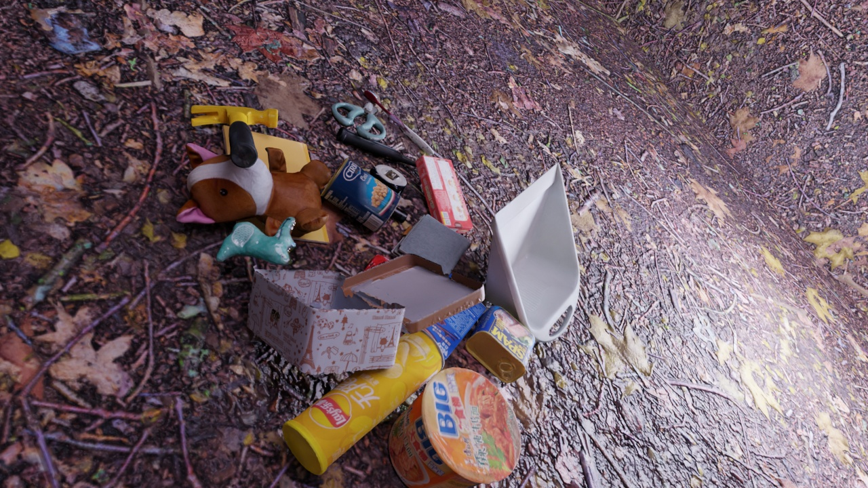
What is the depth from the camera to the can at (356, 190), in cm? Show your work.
Edge pixels: (331, 176), (391, 216)
Real size across the line of sight ≈ 11.6 cm
Apparent size = √((391 − 331)² + (216 − 176)²) = 72 px
Focal length ≈ 620 px
Depth = focal length × real size / apparent size = 620 × 11.6 / 72 = 99.9 cm
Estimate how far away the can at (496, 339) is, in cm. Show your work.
Edge pixels: (476, 324), (526, 370)
Real size across the line of sight ≈ 11.0 cm
Apparent size = √((526 − 476)² + (370 − 324)²) = 68 px
Depth = focal length × real size / apparent size = 620 × 11.0 / 68 = 100.3 cm
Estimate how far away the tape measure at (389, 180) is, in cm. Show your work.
Edge pixels: (375, 166), (405, 188)
Real size across the line of sight ≈ 6.5 cm
Apparent size = √((405 − 375)² + (188 − 166)²) = 37 px
Depth = focal length × real size / apparent size = 620 × 6.5 / 37 = 108.9 cm
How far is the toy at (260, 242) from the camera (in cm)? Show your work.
Edge pixels: (223, 240), (296, 245)
Real size across the line of sight ≈ 9.3 cm
Apparent size = √((296 − 223)² + (245 − 240)²) = 73 px
Depth = focal length × real size / apparent size = 620 × 9.3 / 73 = 79.0 cm
